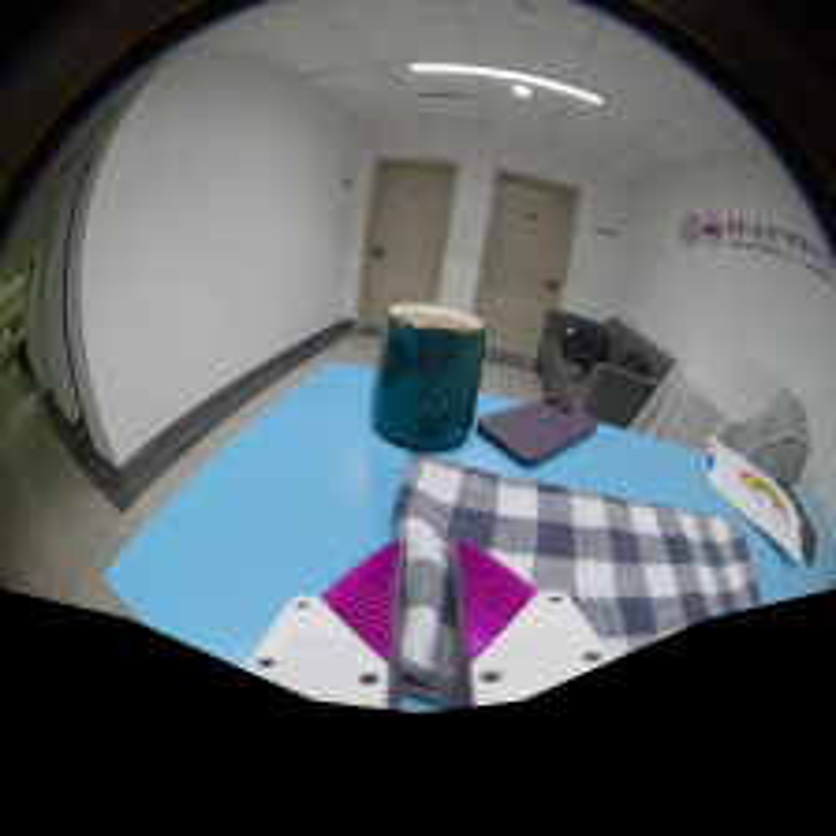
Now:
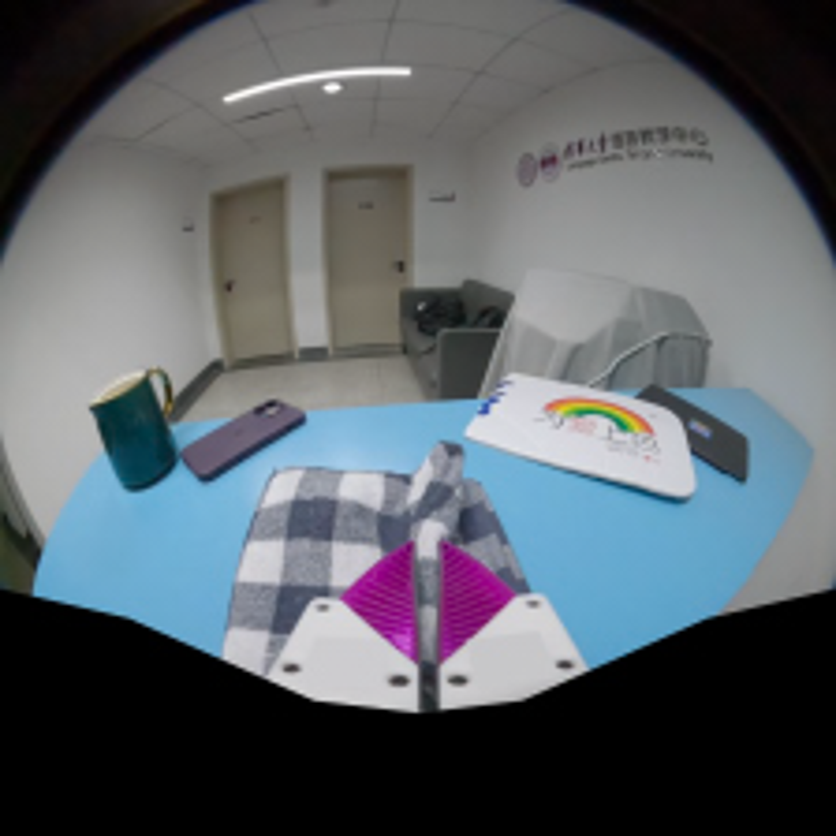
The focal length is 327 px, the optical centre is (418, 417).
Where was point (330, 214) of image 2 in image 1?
[495, 214]
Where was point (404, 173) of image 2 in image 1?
[573, 195]
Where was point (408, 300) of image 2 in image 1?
[556, 321]
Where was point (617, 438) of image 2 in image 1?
[774, 513]
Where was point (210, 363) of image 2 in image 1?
[342, 321]
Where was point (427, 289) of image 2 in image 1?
[574, 315]
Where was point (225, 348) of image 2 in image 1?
[360, 312]
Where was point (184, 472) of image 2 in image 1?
[487, 447]
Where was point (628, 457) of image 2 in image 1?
[779, 527]
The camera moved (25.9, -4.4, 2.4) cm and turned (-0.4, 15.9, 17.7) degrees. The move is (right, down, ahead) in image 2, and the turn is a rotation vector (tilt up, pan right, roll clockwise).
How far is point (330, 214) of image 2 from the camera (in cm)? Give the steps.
Match in image 1: (495, 214)
Lens distortion: too large to triangulate
Depth ≈ 297.1 cm
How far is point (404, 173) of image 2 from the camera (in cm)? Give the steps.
Match in image 1: (573, 195)
Lens distortion: too large to triangulate
Depth ≈ 288.7 cm
